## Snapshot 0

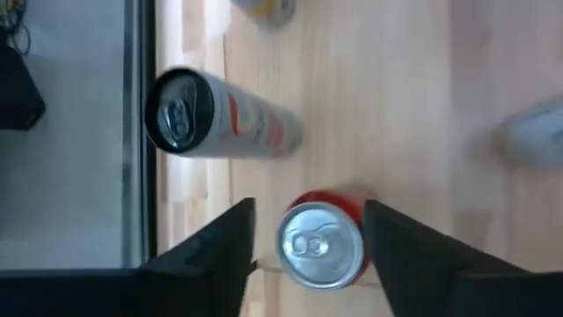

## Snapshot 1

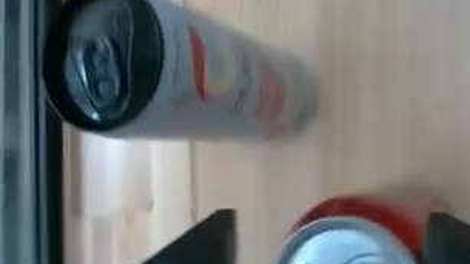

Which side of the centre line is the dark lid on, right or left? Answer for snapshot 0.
left
